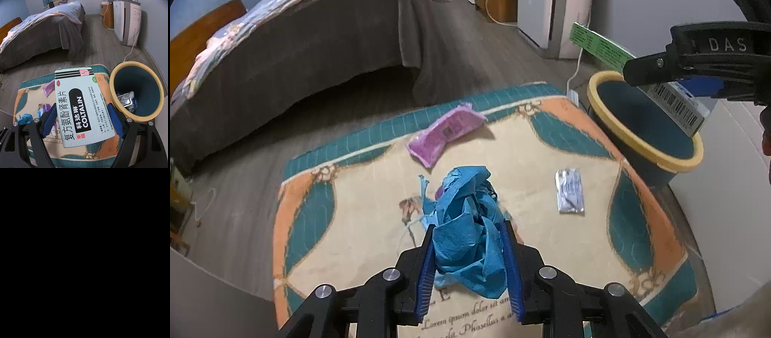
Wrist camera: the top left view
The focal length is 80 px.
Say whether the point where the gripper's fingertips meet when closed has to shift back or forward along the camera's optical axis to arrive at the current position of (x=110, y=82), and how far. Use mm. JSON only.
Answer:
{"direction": "forward", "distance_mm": 138}

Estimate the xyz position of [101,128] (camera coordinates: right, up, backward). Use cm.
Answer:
(2.3, -5.6, -8.7)

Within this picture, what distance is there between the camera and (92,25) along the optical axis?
1359mm

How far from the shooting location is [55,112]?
97 millimetres

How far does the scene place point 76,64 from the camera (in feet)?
2.406

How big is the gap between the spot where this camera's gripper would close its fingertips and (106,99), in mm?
161

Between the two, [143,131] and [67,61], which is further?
[67,61]

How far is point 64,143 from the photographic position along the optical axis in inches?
2.96

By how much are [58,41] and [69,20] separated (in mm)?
216

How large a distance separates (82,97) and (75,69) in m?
0.056

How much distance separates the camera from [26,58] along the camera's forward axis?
0.818 m

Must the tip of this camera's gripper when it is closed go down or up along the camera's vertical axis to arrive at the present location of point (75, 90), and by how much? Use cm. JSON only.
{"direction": "up", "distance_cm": 2.8}

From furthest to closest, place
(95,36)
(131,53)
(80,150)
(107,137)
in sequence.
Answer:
(95,36), (131,53), (80,150), (107,137)

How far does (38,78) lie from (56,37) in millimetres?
439

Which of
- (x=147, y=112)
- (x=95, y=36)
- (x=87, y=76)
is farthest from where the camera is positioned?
(x=95, y=36)

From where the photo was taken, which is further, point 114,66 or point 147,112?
point 114,66

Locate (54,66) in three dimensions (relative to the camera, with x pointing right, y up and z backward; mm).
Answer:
(-306, 181, -773)

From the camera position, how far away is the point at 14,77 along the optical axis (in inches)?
33.50

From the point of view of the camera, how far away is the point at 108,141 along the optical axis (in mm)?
191

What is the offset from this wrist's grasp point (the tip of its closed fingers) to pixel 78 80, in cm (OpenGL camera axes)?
(-0.9, 4.4, -0.1)

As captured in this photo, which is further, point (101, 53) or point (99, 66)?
point (101, 53)

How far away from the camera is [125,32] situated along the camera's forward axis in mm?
669

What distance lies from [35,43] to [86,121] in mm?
893

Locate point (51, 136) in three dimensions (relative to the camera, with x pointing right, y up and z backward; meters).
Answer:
(-0.122, -0.195, -0.230)

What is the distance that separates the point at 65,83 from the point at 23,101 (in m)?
0.374

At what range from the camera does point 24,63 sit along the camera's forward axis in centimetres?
97.9

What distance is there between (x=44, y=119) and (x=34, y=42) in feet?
2.871
